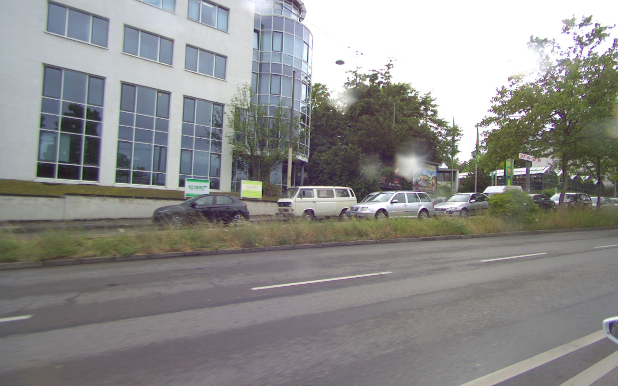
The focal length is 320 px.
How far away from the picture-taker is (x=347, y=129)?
3118cm

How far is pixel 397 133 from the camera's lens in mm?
25550

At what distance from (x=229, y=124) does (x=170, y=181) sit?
17.5 ft

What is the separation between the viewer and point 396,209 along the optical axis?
42.9 feet

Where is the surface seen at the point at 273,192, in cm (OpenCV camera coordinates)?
(-264, -17, 2220)

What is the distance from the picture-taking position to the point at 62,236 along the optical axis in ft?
24.3

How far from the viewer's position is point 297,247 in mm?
9572

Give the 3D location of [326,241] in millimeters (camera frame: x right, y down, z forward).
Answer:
(493, 1402, 10077)

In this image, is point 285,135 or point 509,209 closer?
point 509,209

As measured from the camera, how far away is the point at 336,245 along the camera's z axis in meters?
9.87

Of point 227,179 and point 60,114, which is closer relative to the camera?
point 60,114

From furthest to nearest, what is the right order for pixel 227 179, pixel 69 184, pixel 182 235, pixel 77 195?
pixel 227 179 > pixel 69 184 > pixel 77 195 > pixel 182 235

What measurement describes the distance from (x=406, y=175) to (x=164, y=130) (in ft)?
66.3

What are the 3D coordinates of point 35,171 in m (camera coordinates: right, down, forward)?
(-14.84, -1.22, 17.05)

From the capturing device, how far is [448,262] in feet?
24.5

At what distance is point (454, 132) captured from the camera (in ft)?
108

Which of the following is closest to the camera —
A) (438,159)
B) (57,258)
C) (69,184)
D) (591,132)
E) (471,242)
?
(57,258)

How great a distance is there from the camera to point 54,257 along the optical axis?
7007mm

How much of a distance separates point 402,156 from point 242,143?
44.7 feet

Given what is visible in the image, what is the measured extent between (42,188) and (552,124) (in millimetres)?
26265

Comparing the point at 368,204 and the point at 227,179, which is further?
the point at 227,179

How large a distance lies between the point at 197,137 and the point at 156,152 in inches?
109

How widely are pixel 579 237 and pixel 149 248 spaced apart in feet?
50.9
